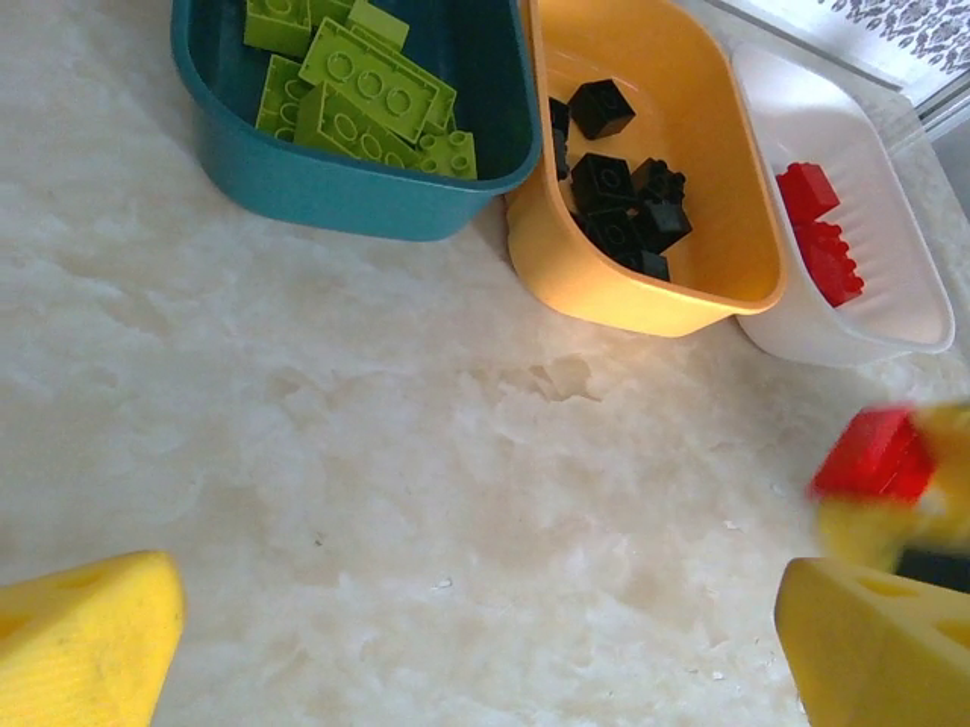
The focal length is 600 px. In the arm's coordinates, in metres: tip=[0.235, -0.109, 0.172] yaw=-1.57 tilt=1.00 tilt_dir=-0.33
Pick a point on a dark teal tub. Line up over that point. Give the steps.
Dark teal tub: pixel (470, 41)
Going straight down, the gripper lands at: (283, 629)
Gap right in the picture ~ 0.054 m
Gap up in the picture ~ 0.324 m
Picture right, in the arm's axes = (cos(yaw), sin(yaw)) = (cos(-1.57), sin(-1.57)) = (0.001, -1.000)
Picture up, in the arm's axes = (-sin(yaw), cos(yaw)) = (1.000, 0.001)
Move = gap right * picture right + gap up * picture up = 0.054 * (0.001, -1.000) + 0.324 * (1.000, 0.001) = (0.324, -0.054) m
New position = tip + move = (0.235, -0.109) + (0.324, -0.054) = (0.559, -0.163) m
Length of the move = sqrt(0.324**2 + (-0.054)**2) = 0.328 m
Lined up already (within 0.02 m)? 0.328 >= 0.02, so no
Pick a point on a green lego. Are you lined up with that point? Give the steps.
Green lego: pixel (396, 97)
Going straight down, the gripper lands at: (283, 629)
Gap right in the picture ~ 0.011 m
Gap up in the picture ~ 0.250 m
Picture right, in the arm's axes = (cos(yaw), sin(yaw)) = (cos(-1.57), sin(-1.57)) = (0.001, -1.000)
Picture up, in the arm's axes = (-sin(yaw), cos(yaw)) = (1.000, 0.001)
Move = gap right * picture right + gap up * picture up = 0.011 * (0.001, -1.000) + 0.250 * (1.000, 0.001) = (0.250, -0.011) m
New position = tip + move = (0.235, -0.109) + (0.250, -0.011) = (0.485, -0.120) m
Length of the move = sqrt(0.250**2 + (-0.011)**2) = 0.250 m
Lined up (within 0.02 m)? 0.250 >= 0.02, so no
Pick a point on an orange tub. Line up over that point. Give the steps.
Orange tub: pixel (669, 67)
Going straight down, the gripper lands at: (283, 629)
Gap right in the picture ~ 0.207 m
Gap up in the picture ~ 0.379 m
Picture right, in the arm's axes = (cos(yaw), sin(yaw)) = (cos(-1.57), sin(-1.57)) = (0.001, -1.000)
Picture up, in the arm's axes = (-sin(yaw), cos(yaw)) = (1.000, 0.001)
Move = gap right * picture right + gap up * picture up = 0.207 * (0.001, -1.000) + 0.379 * (1.000, 0.001) = (0.379, -0.207) m
New position = tip + move = (0.235, -0.109) + (0.379, -0.207) = (0.614, -0.316) m
Length of the move = sqrt(0.379**2 + (-0.207)**2) = 0.432 m
Lined up already (within 0.02 m)? 0.432 >= 0.02, so no
